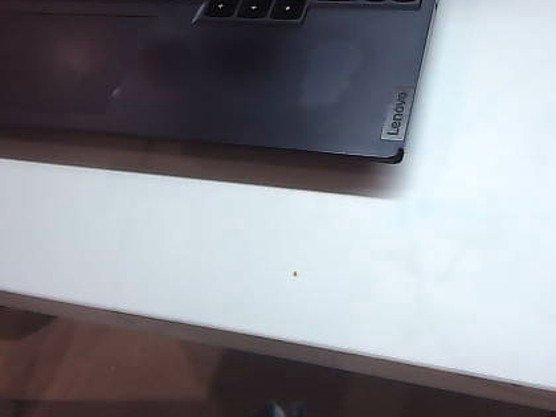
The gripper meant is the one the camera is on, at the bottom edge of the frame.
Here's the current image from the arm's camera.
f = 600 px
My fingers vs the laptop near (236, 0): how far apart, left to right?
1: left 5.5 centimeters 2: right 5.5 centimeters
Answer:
1
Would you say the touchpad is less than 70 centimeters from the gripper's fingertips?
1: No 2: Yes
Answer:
2
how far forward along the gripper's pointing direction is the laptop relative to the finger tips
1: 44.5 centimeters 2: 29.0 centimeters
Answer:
2
